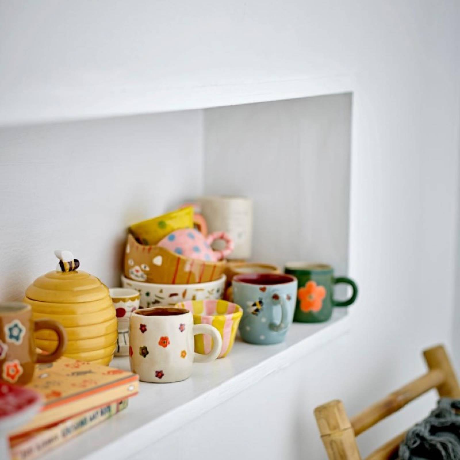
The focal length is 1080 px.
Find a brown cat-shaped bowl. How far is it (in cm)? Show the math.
Pixel: (166, 266)
Edge pixels: (124, 258), (222, 274)
Apparent span = √((222 − 124)² + (274 − 258)²) = 99 px
Physical span ≈ 14.7 cm
Depth = focal length × physical span ÷ apparent span = 1080 × 14.7 ÷ 99 = 160.4 cm
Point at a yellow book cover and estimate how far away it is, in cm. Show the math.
Pixel: (76, 389)
Edge pixels: (9, 433), (136, 375)
Apparent span = √((136 − 9)² + (433 − 375)²) = 140 px
Physical span ≈ 16.3 cm
Depth = focal length × physical span ÷ apparent span = 1080 × 16.3 ÷ 140 = 125.7 cm
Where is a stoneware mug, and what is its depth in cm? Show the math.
Pixel: (167, 343)
Edge pixels: (129, 344), (221, 343)
Apparent span = √((221 − 129)² + (344 − 343)²) = 92 px
Physical span ≈ 11.9 cm
Depth = focal length × physical span ÷ apparent span = 1080 × 11.9 ÷ 92 = 139.7 cm
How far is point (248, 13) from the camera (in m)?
1.49
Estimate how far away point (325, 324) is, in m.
1.77
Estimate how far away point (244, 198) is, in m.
1.88
